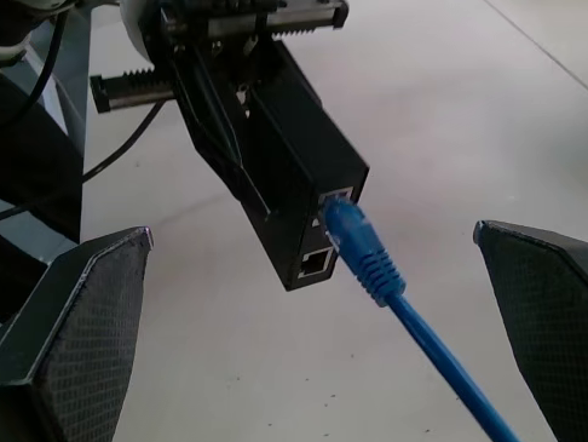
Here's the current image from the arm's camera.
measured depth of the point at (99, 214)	0.321 m
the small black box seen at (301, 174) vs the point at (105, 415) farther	the small black box seen at (301, 174)
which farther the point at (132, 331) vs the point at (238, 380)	the point at (238, 380)
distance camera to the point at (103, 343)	0.074 m
